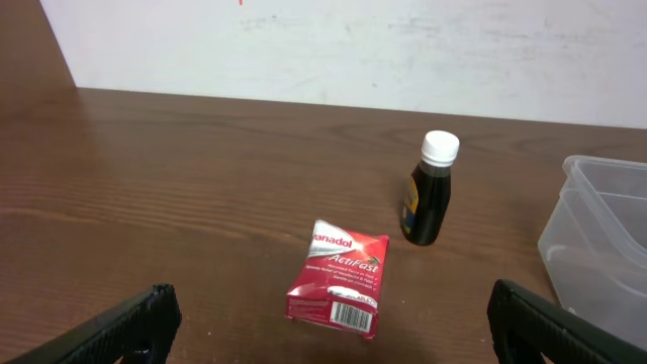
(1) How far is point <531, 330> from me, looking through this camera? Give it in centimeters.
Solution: about 8 cm
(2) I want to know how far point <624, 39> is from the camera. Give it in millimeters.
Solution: about 482 mm
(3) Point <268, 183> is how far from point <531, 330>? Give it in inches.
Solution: about 14 in
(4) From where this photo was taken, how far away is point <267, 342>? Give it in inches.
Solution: about 10 in
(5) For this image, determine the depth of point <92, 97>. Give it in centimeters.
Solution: about 60 cm
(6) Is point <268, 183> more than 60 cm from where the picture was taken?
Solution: no
